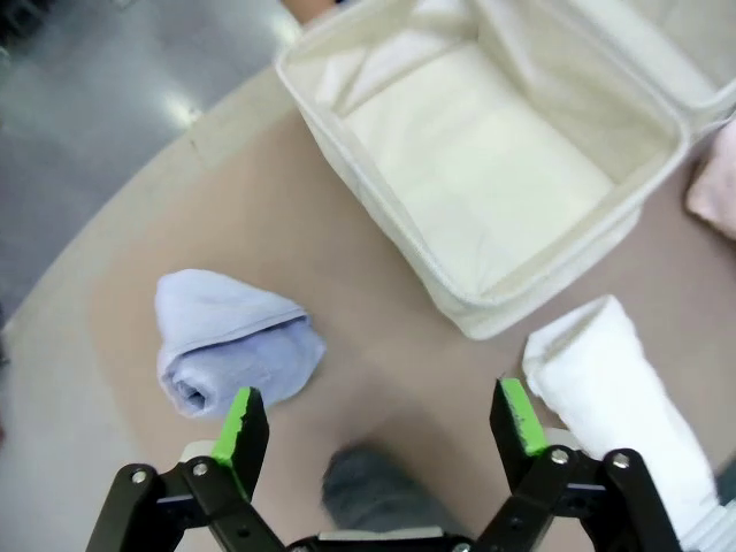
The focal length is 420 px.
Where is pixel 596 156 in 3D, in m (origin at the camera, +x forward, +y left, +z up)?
(0.345, -0.220, 0.118)

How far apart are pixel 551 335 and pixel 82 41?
10.885ft

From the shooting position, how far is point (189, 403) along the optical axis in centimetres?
20.9

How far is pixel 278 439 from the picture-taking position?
38.1 centimetres

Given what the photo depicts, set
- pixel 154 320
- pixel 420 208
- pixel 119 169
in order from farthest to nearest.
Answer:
pixel 119 169 → pixel 154 320 → pixel 420 208

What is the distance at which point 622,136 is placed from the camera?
0.948ft

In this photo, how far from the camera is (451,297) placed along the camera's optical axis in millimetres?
243

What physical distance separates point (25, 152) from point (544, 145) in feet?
9.893

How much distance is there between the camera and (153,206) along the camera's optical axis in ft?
5.150

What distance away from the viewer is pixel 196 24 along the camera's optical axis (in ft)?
5.914

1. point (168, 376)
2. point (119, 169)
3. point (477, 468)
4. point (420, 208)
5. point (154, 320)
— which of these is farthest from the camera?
point (119, 169)

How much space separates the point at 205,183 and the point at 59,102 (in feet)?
8.542

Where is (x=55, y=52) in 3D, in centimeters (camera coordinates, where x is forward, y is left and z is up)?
(220.4, 239.7, 176.6)

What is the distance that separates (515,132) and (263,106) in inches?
55.36

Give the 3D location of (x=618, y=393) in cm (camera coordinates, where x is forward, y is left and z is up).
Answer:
(25.7, -18.3, -8.2)

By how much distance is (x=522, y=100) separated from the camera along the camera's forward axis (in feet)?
1.240

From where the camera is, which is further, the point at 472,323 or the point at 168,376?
the point at 472,323

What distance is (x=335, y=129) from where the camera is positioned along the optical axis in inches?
11.90

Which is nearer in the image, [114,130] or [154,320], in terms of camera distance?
[154,320]

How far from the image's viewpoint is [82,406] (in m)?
1.338

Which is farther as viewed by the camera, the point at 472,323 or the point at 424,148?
the point at 424,148

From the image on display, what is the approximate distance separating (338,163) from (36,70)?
361.4 cm

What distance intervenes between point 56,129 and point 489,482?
2.808 metres
